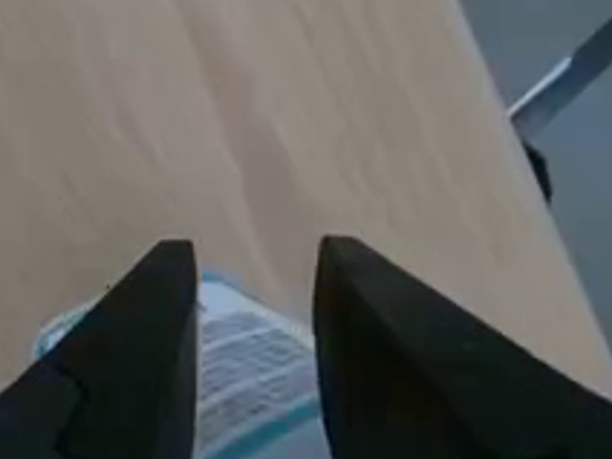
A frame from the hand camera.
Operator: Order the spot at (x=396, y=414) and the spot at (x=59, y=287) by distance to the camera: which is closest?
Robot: the spot at (x=396, y=414)
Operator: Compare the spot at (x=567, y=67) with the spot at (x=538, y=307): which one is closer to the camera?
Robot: the spot at (x=538, y=307)
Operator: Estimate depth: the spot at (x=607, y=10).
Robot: about 150.7 centimeters
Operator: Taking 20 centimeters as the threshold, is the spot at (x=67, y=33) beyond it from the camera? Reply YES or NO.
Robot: NO
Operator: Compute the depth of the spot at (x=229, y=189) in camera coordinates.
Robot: about 16.7 centimeters
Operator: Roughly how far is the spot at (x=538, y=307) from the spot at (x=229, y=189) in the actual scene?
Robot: about 9.0 centimeters
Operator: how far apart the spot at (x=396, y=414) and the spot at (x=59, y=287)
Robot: about 8.4 centimeters
